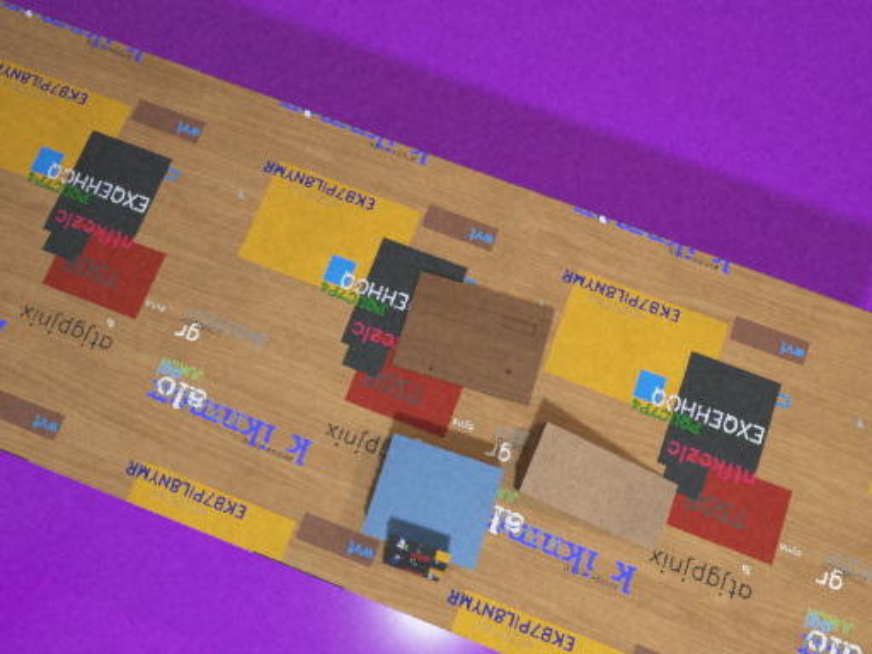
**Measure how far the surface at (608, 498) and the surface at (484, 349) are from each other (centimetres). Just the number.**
21.5

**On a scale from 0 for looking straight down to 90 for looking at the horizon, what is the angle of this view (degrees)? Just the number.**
11

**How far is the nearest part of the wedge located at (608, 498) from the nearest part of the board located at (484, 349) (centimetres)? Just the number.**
2.4

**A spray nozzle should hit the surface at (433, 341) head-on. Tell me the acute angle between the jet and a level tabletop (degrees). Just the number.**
90

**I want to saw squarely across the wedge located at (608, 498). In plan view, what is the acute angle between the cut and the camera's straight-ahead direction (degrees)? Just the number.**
24

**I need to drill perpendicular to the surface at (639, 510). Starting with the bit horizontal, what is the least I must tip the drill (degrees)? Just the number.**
72

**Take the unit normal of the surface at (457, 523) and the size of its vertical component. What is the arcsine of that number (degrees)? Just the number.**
90

